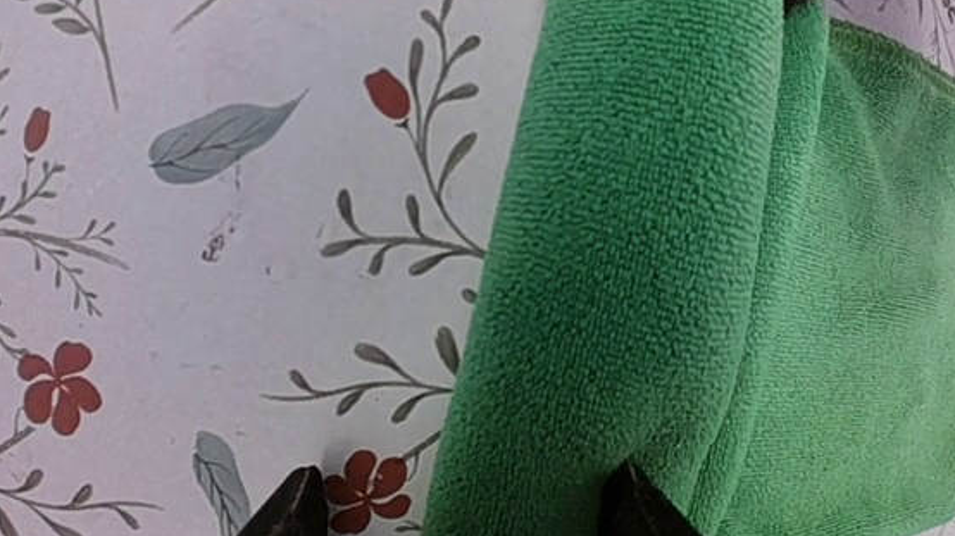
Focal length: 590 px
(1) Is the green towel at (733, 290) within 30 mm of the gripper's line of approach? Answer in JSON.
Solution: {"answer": false}
